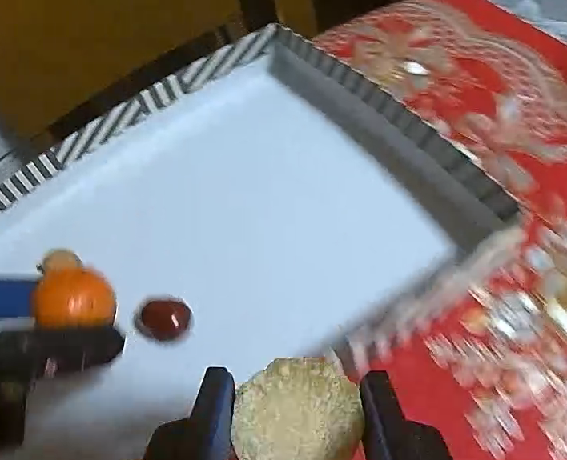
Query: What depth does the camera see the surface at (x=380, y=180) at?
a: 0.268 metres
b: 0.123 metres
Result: a: 0.268 metres
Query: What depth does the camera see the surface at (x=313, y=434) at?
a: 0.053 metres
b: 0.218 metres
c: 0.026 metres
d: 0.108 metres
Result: d: 0.108 metres
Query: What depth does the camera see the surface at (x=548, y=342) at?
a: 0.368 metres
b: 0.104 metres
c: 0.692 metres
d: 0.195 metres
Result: d: 0.195 metres
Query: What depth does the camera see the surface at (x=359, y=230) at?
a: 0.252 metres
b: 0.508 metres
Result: a: 0.252 metres
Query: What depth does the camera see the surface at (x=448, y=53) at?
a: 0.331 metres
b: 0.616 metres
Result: a: 0.331 metres
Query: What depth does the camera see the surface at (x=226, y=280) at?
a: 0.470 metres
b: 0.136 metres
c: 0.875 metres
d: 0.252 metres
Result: d: 0.252 metres
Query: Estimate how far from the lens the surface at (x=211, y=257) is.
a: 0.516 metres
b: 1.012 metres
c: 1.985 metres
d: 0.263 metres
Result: d: 0.263 metres
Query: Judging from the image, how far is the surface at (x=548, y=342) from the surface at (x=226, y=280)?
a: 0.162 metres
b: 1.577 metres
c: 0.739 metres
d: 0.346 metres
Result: a: 0.162 metres
